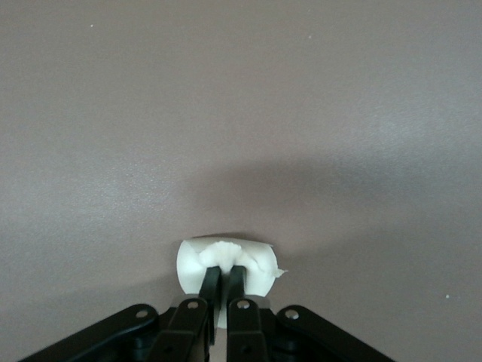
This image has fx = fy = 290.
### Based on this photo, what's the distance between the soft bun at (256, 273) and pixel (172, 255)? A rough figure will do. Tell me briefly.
About 5 centimeters.

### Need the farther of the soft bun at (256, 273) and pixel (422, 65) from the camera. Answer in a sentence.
Pixel (422, 65) is further.

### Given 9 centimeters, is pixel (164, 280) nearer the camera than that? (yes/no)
No.

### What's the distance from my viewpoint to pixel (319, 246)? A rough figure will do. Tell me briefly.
18 centimeters from the camera.

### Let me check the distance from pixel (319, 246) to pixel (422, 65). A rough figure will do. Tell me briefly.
Roughly 14 centimeters.

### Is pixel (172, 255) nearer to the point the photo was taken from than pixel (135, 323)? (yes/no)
No.

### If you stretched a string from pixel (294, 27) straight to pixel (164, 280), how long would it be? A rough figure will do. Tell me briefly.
Around 18 centimeters.

